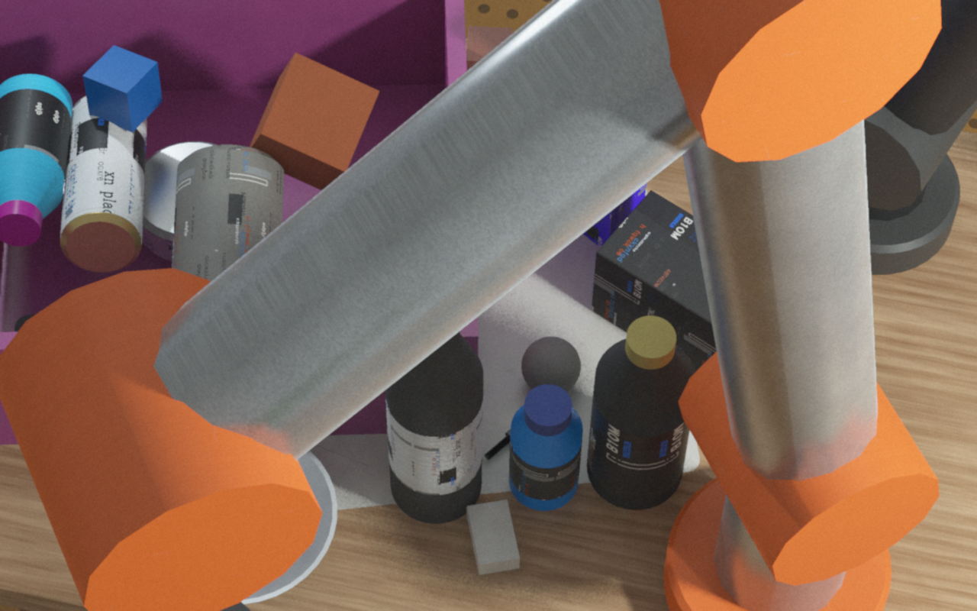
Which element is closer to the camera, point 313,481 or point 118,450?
point 118,450

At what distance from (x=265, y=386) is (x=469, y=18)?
72.57 inches

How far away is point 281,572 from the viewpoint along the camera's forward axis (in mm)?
1076

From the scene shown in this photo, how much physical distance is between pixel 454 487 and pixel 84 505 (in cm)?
55.2

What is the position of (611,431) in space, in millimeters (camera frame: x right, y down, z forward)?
(76, 79, 1513)

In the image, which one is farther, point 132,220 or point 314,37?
point 314,37

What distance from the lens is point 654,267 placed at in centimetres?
159.8

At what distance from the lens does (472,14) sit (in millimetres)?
2817

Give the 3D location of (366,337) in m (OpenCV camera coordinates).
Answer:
(-0.050, 0.013, 1.002)

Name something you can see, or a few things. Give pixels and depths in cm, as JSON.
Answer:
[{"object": "can", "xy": [102, 192], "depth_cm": 159.7}]

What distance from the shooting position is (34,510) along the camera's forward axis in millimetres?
1580

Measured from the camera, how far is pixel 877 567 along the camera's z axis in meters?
1.526

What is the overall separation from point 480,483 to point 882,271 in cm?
32.5

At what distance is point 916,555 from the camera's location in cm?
157.0

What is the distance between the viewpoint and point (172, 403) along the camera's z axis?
39.95 inches

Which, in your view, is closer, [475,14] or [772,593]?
[772,593]

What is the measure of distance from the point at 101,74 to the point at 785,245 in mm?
666

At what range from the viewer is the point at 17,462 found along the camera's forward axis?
159.9 cm
